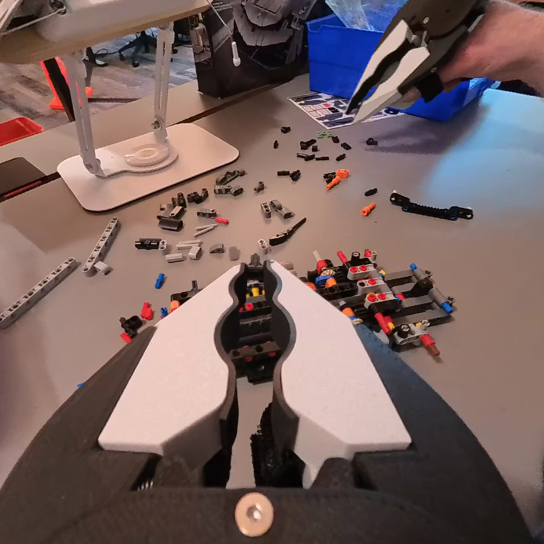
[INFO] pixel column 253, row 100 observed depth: 24.6 inches
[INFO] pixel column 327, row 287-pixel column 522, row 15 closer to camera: pixel column 327, row 287
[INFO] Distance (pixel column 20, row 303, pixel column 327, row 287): 10.5 inches
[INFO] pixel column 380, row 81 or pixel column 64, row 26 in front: pixel column 64, row 26
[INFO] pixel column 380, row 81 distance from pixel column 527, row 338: 13.4 inches
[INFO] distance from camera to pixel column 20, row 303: 10.3 inches
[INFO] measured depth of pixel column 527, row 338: 9.8 inches
